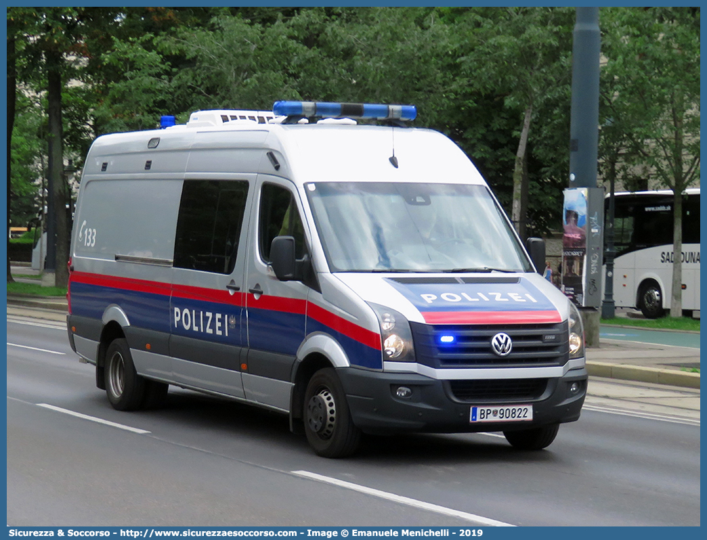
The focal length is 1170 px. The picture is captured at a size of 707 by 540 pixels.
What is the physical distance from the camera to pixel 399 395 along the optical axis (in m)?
8.12

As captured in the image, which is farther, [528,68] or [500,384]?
[528,68]

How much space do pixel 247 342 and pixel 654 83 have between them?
63.9 feet

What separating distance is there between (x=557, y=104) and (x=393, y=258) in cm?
1939

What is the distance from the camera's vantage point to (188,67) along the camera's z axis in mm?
32812

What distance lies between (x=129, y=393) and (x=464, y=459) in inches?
153

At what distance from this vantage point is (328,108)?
1009 centimetres

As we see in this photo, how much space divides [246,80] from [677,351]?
12.1 metres

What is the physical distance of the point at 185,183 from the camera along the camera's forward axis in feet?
35.1

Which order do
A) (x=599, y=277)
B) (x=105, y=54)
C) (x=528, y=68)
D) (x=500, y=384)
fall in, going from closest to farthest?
(x=500, y=384) < (x=599, y=277) < (x=528, y=68) < (x=105, y=54)

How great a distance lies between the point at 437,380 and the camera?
8.09 metres

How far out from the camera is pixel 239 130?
33.1ft

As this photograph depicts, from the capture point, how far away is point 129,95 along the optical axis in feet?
96.3

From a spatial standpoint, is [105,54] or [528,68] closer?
[528,68]

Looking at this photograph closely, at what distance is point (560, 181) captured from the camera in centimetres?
3728

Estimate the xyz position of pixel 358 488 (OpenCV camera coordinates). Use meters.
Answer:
(0.03, 1.40, 7.47)

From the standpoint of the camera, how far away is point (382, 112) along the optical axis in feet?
33.6

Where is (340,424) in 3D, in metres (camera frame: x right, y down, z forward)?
(-0.09, 1.11, 8.39)

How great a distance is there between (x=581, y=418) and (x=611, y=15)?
18131 mm

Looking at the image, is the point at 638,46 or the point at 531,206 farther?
the point at 531,206

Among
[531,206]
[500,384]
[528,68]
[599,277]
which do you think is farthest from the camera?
[531,206]

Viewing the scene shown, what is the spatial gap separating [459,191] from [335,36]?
18.9 metres

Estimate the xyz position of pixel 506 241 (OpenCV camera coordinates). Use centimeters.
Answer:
(124, -23, 943)
